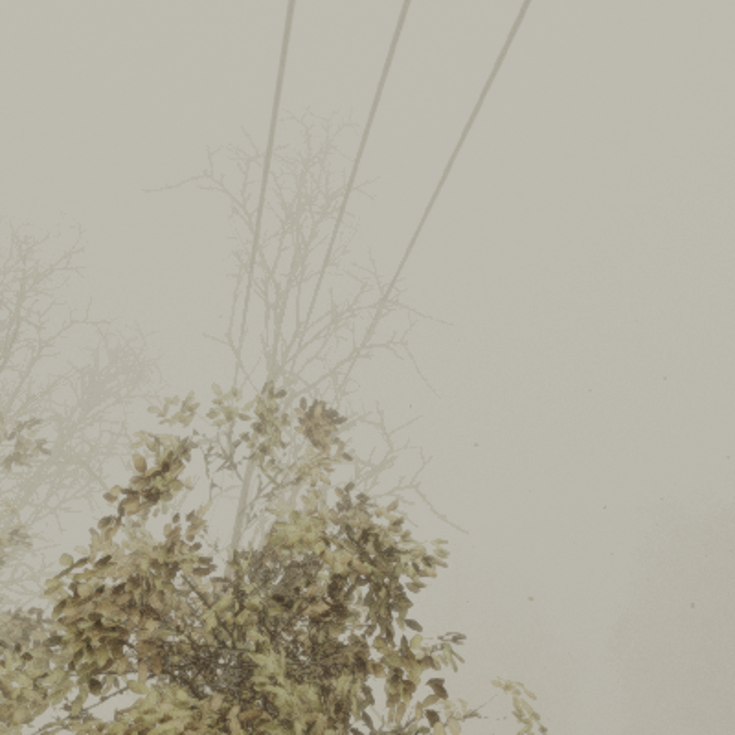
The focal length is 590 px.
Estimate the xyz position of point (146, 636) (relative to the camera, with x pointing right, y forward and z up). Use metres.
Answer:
(-1.04, 2.90, -1.28)

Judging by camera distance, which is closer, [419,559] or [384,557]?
[419,559]

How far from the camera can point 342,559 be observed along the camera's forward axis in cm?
277

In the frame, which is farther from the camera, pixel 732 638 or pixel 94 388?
pixel 732 638

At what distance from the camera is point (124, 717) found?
2636mm

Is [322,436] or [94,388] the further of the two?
[94,388]

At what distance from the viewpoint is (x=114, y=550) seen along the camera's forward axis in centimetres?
343

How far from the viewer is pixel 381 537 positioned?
348 cm

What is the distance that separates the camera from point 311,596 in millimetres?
3147

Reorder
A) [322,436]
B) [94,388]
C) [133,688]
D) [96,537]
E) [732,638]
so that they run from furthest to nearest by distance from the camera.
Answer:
[732,638] > [94,388] > [322,436] > [96,537] > [133,688]

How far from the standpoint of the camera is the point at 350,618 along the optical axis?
341 centimetres

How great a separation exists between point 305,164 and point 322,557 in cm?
1170

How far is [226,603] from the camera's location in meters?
3.29

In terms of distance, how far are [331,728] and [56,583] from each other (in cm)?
159

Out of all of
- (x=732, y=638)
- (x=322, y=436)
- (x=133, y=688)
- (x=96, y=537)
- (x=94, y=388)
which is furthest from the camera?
(x=732, y=638)
